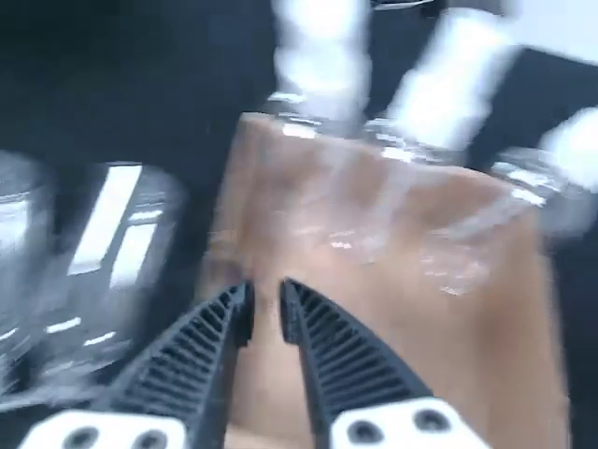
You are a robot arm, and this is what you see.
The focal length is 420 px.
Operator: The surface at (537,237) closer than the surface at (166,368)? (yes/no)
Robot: No.
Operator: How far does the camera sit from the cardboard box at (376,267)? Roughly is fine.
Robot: About 233 millimetres.
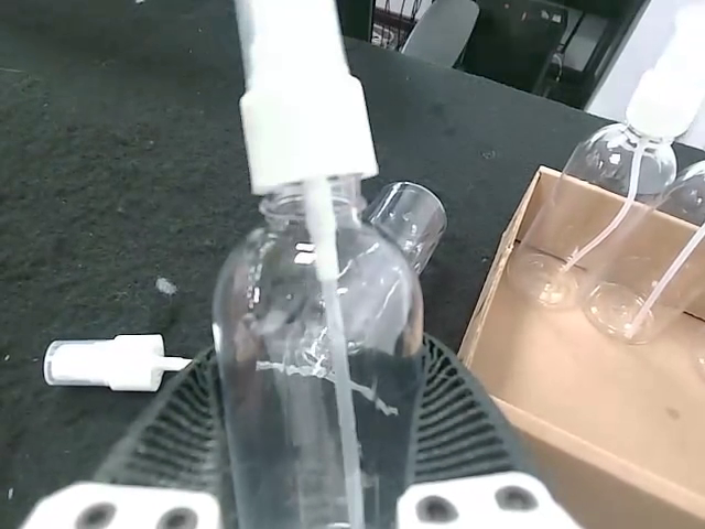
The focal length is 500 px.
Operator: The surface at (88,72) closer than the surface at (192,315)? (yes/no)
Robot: No.
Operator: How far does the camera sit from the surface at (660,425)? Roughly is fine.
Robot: About 225 millimetres.
